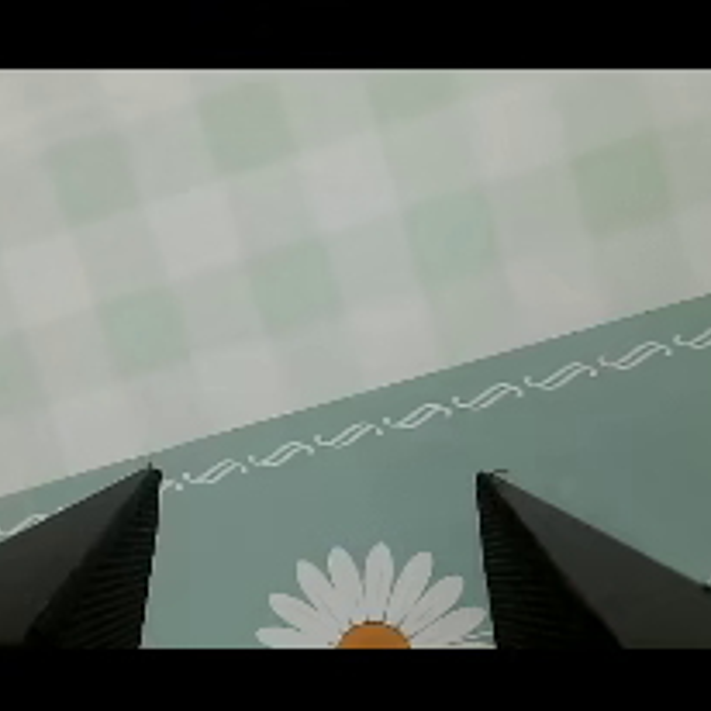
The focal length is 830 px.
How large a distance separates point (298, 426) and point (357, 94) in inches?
6.23

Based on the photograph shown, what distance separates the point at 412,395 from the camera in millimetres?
398

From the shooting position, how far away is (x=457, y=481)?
0.402 meters

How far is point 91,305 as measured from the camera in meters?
0.404

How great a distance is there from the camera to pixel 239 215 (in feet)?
1.290

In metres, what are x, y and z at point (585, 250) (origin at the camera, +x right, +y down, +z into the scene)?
(0.105, -0.048, 0.384)

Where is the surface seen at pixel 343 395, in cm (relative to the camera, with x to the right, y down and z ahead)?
(-0.6, 1.9, 40.1)

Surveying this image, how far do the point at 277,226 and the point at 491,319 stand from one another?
11.0cm

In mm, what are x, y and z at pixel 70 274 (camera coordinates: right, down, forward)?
(-139, -40, 403)

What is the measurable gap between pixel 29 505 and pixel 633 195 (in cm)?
33.1

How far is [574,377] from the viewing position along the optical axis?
0.392 meters

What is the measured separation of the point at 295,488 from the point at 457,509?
80 mm

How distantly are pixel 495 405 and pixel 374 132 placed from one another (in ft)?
0.457

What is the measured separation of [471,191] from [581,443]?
5.09 inches

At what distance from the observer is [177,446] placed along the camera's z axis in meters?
0.409

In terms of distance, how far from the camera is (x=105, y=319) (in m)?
0.405

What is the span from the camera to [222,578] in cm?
41.6

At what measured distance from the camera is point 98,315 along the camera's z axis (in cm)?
40.5
